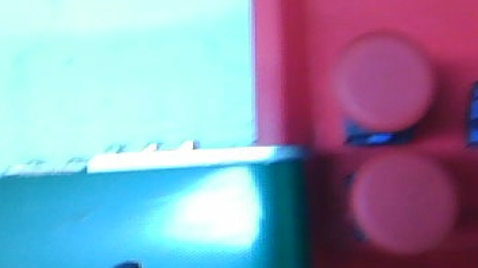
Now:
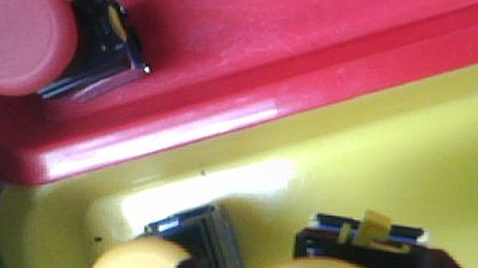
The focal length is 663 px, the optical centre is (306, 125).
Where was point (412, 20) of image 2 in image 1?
out of view
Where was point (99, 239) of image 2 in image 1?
out of view
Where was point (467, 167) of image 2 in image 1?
out of view
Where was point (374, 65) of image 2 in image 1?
out of view
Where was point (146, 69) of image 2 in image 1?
hidden
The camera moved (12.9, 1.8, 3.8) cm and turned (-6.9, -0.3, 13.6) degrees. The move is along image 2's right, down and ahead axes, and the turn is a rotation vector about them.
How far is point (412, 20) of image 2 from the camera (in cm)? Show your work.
Same point in image 1: out of view, so can't triangulate
Depth by eye ~ 26.7 cm
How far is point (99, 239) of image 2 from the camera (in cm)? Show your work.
Same point in image 1: out of view, so can't triangulate
Depth by eye ~ 27.9 cm
